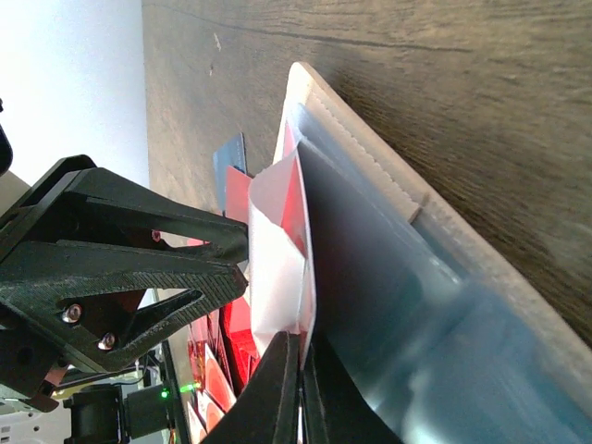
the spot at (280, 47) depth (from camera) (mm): 123
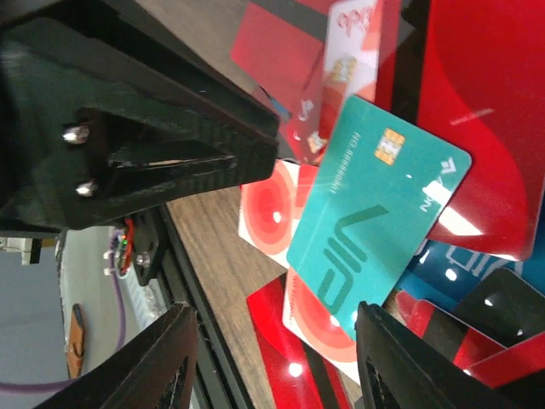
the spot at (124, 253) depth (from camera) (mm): 355
